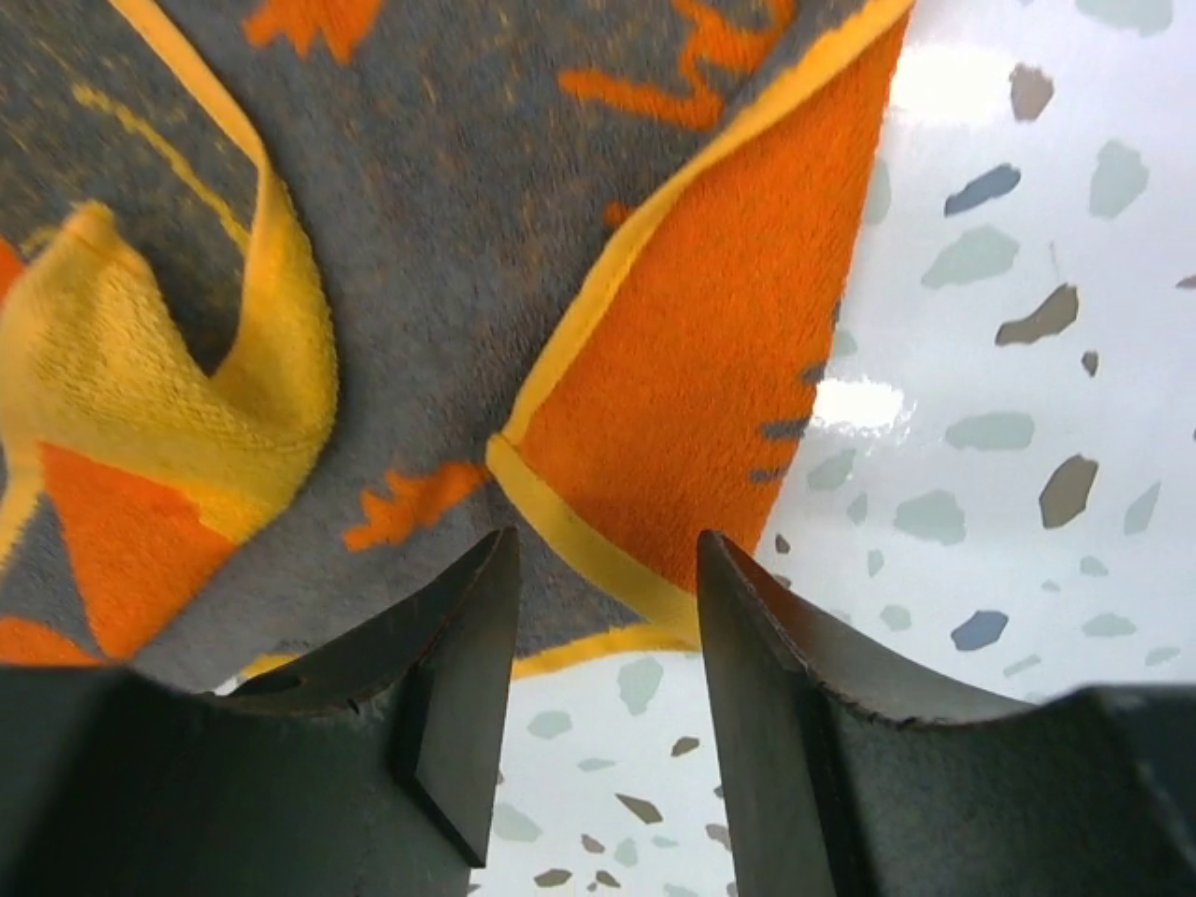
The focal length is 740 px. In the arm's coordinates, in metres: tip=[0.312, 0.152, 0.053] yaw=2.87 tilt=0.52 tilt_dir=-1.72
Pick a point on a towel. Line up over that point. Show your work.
Towel: pixel (247, 456)
Where the gripper would land: (615, 492)
Error right in the image ≈ -0.087 m
Error up in the image ≈ 0.009 m
Image right, in the arm's axes = (cos(yaw), sin(yaw)) = (cos(2.87), sin(2.87)) = (-0.963, 0.268)
Image up, in the arm's axes = (-sin(yaw), cos(yaw)) = (-0.268, -0.963)
Move = error right × image right + error up × image up = -0.087 × (-0.963, 0.268) + 0.009 × (-0.268, -0.963) = (0.081, -0.032) m
New position = tip + move = (0.312, 0.152) + (0.081, -0.032) = (0.393, 0.120) m
Length of the move = √(0.081² + (-0.032)²) = 0.087 m
Lined up before the move (within 0.02 m)? 0.087 ≥ 0.02, so no
